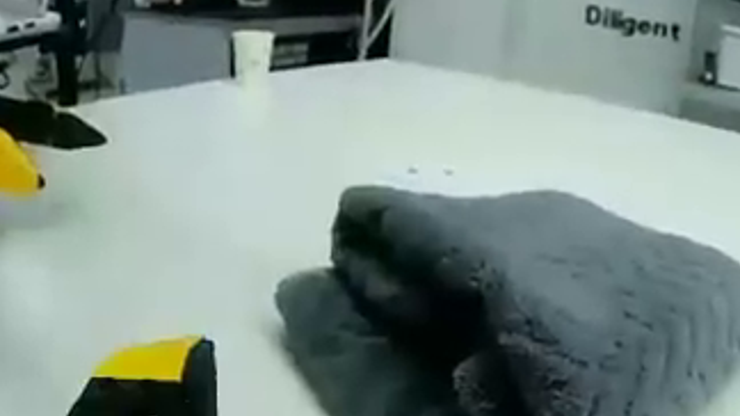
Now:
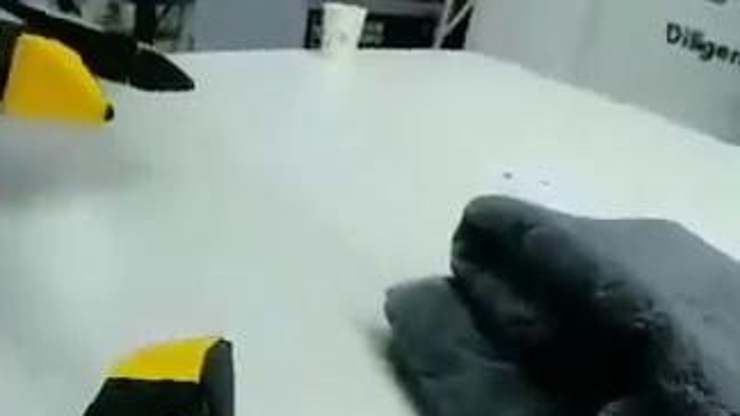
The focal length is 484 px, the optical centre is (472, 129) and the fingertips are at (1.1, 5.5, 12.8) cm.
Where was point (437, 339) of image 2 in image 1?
[321, 324]
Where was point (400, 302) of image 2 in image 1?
[287, 294]
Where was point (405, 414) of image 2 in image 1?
[299, 393]
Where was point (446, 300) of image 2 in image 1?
[329, 288]
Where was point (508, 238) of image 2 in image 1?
[369, 223]
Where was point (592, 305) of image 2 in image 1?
[440, 272]
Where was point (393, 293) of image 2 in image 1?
[282, 287]
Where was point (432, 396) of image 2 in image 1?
[318, 374]
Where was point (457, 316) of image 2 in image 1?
[340, 302]
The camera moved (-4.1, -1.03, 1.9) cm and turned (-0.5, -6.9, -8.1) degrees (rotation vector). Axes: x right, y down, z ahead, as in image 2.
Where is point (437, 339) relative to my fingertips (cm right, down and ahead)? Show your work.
Match in image 1: (321, 324)
Lens distortion: too large to triangulate
Depth ≈ 18.9 cm
Right of the camera ≈ -1.5 cm
Down from the camera ≈ 8.8 cm
Offset = (right, down, depth) − fingertips = (-1.5, 8.8, 18.9) − (1.1, 5.5, 12.8) = (-2.6, 3.3, 6.1) cm
Between the fingers? no
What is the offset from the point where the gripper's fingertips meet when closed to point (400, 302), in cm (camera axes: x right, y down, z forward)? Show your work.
Match in image 1: (287, 294)
Lens distortion: too large to triangulate
Depth ≈ 20.4 cm
Right of the camera ≈ -3.2 cm
Down from the camera ≈ 7.7 cm
Offset = (right, down, depth) − fingertips = (-3.2, 7.7, 20.4) − (1.1, 5.5, 12.8) = (-4.3, 2.2, 7.6) cm
Between the fingers? no
